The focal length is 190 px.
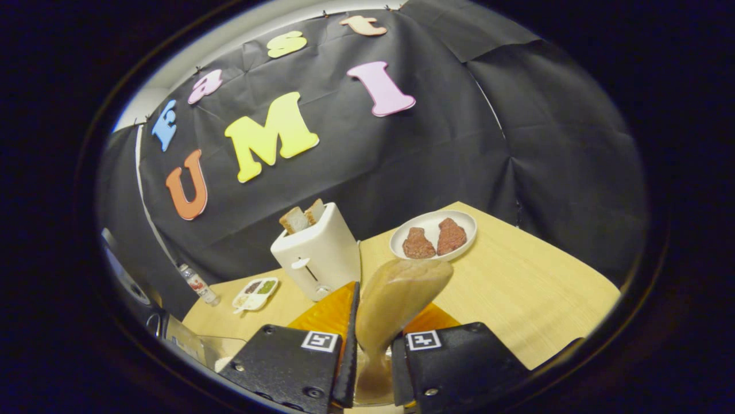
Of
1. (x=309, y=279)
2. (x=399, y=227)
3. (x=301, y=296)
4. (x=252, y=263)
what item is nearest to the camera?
(x=309, y=279)

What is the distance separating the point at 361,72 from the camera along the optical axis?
517 mm

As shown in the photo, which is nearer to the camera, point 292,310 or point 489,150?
point 292,310

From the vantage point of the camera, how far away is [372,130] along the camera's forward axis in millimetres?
581

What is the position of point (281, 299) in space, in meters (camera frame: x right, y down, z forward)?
(-0.224, 0.251, 0.376)

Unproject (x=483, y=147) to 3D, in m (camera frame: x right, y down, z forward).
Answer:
(0.452, -0.289, 0.604)

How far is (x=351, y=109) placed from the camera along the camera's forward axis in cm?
56.3

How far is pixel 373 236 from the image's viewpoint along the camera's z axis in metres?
0.664

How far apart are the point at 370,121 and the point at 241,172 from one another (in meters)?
0.538

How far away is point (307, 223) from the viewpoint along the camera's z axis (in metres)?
0.405

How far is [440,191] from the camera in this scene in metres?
0.640

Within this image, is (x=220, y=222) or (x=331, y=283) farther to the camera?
(x=220, y=222)

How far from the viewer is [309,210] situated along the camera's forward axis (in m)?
0.365

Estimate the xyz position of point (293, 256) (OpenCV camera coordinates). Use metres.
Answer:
(-0.130, 0.086, 0.287)

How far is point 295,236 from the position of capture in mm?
306

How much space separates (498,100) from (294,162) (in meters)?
0.870

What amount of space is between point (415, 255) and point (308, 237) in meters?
0.218

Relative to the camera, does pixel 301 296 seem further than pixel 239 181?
No

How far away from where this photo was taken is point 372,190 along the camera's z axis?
24.75 inches

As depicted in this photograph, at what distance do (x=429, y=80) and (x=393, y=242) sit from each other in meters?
0.698

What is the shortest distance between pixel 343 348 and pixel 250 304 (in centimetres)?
48.6

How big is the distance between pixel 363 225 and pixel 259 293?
0.434 metres

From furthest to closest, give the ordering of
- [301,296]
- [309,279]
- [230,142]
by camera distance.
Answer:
[230,142] > [301,296] > [309,279]
